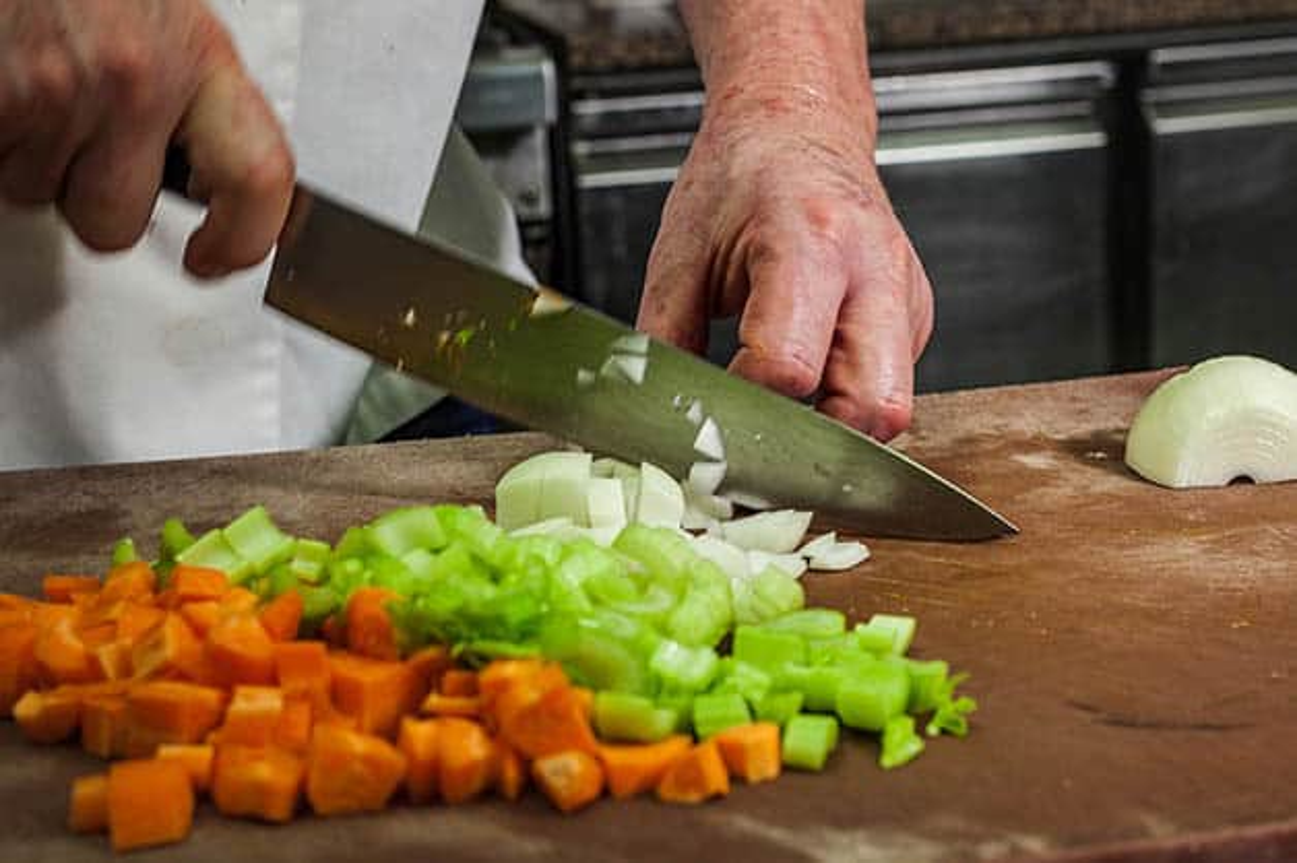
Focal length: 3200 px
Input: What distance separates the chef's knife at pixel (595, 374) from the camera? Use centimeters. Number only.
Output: 87.2
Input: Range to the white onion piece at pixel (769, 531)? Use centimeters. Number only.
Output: 86.6
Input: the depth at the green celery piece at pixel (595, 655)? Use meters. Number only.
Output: 0.751
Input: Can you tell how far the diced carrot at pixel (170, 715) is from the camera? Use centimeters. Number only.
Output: 73.8
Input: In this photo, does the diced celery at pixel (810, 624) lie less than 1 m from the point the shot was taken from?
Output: yes
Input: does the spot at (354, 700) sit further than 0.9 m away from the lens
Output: no
